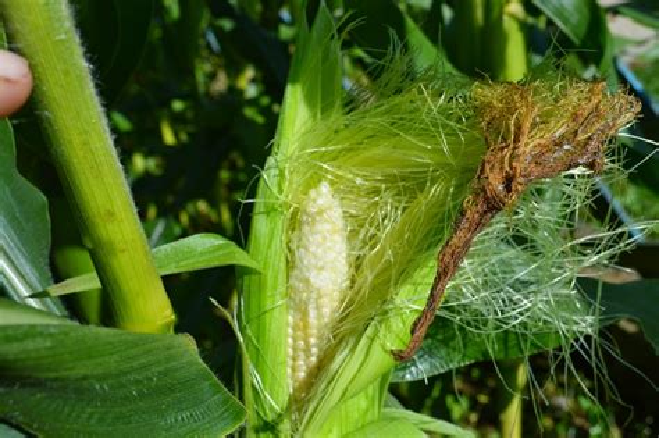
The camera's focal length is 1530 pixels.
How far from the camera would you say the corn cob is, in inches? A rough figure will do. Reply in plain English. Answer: 24 inches from the camera.
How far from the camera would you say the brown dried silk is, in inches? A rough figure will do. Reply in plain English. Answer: 21 inches from the camera.
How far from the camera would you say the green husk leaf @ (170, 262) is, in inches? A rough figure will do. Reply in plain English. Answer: 21 inches from the camera.
